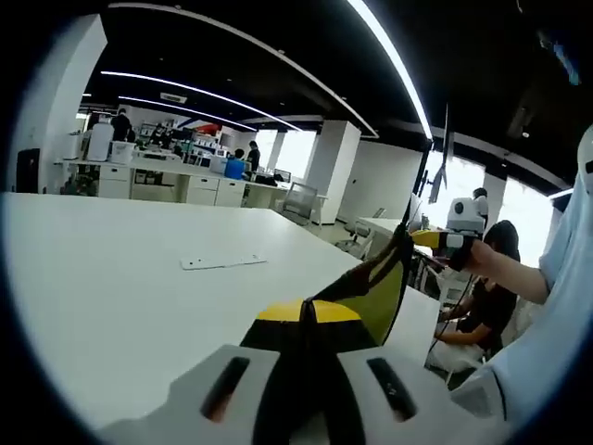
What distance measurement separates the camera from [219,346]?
0.26 m

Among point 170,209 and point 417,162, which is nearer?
point 170,209

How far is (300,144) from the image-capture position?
572.3cm

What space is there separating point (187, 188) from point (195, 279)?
2.03m

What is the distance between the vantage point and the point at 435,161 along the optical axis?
3.80 m

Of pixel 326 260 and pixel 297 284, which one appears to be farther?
pixel 326 260

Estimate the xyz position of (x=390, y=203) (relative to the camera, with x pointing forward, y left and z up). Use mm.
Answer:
(4743, -2194, 362)

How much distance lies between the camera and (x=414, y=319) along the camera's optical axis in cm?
48.7

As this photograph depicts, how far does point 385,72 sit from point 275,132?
4155 mm

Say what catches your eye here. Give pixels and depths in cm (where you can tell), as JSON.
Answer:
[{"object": "flat white strip", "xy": [222, 262], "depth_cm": 53.2}, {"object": "garment", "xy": [376, 296]}, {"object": "seated person", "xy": [491, 306]}, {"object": "white table", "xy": [110, 278]}]

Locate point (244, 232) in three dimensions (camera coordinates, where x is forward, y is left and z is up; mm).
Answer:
(819, 268, -64)

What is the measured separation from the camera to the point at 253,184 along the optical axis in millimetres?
2629

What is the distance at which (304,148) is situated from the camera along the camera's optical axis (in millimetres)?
5641

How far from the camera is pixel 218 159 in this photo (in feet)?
8.67

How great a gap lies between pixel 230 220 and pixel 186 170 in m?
1.88

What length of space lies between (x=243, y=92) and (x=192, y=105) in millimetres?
2441

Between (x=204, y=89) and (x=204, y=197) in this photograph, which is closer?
(x=204, y=197)

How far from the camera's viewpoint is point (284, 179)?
4783mm
